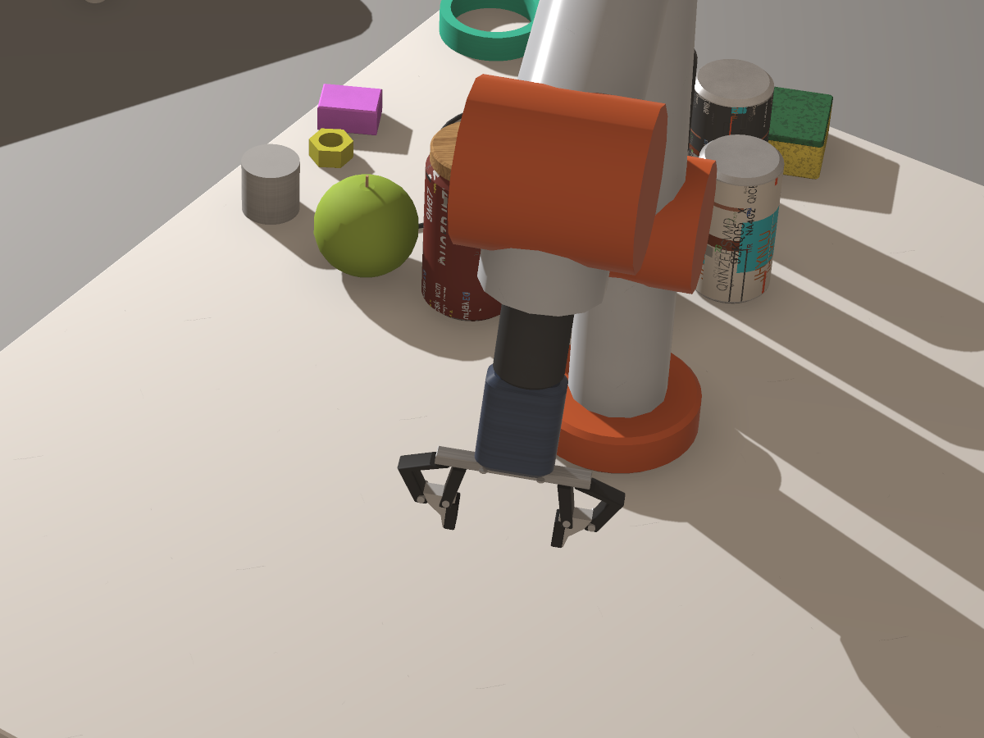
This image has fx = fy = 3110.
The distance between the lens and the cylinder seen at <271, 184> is 249 cm.
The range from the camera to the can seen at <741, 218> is 240 cm.
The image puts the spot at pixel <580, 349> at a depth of 227 cm.
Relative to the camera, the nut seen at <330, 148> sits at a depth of 257 cm.
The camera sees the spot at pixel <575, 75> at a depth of 173 cm.
